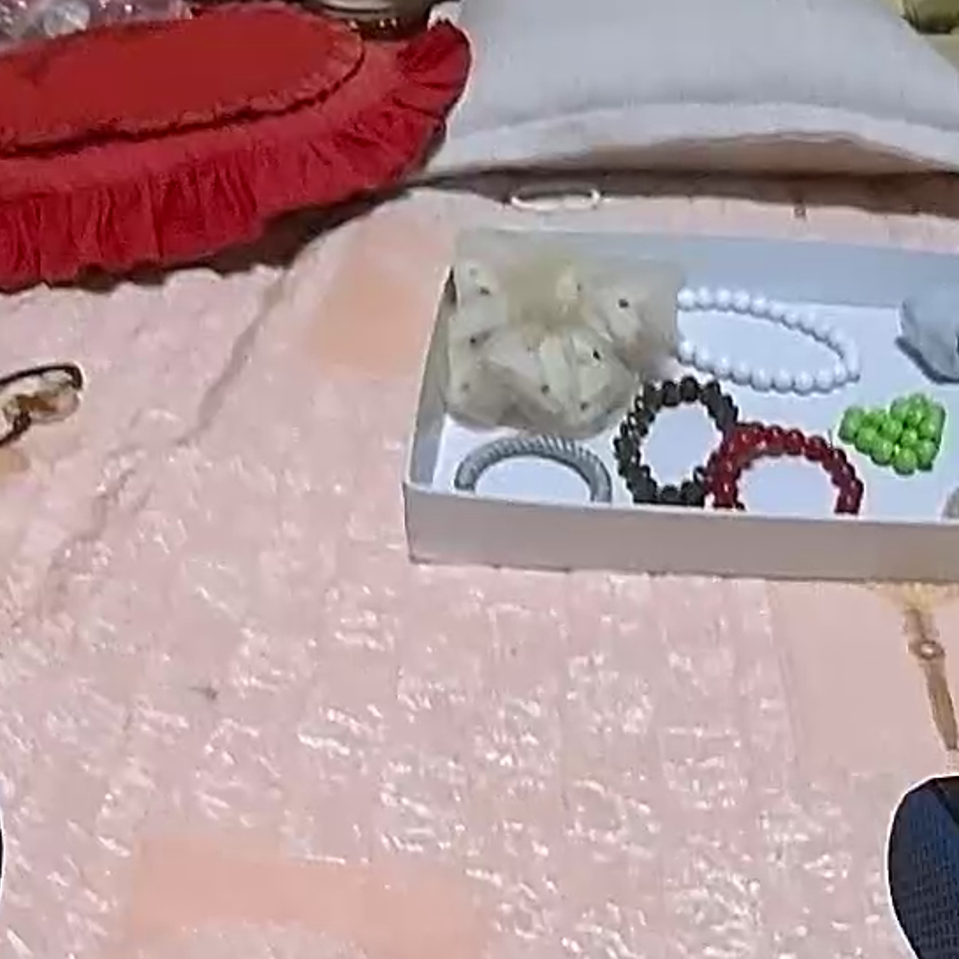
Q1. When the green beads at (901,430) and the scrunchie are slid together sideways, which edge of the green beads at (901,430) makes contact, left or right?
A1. left

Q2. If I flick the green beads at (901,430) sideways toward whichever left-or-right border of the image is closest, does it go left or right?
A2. right

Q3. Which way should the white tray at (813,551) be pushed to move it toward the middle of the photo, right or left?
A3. left

